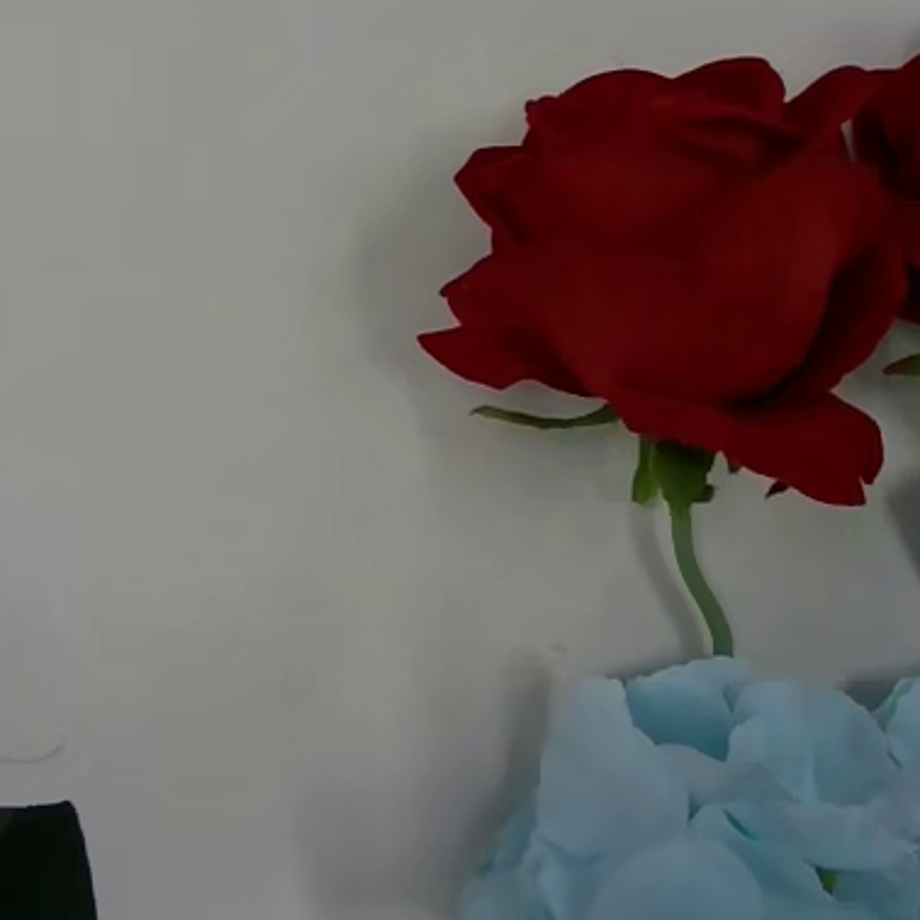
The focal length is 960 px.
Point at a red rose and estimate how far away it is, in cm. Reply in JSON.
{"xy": [716, 259], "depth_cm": 15.5}
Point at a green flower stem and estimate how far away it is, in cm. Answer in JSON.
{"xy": [682, 558], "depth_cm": 21.6}
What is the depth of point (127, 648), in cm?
19.9
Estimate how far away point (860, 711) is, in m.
0.202
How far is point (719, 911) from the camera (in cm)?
15.8
